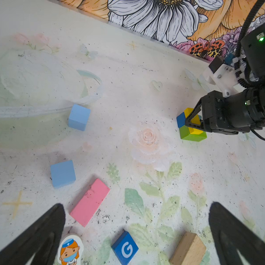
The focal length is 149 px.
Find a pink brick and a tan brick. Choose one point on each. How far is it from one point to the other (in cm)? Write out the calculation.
Pink brick: at (89, 201), depth ≈ 22.8 cm
Tan brick: at (188, 250), depth ≈ 25.0 cm
Offset across the image ≈ 18.1 cm
Depth offset = 25.0 - 22.8 = 2.2 cm
Total distance = √(offset across the image² + depth offset²) = √(18.1² + 2.2²) = 18.2 cm
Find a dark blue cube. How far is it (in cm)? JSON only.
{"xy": [180, 120], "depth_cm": 38.6}
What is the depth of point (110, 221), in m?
0.243
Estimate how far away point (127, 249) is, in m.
0.225
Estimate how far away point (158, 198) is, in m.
0.292
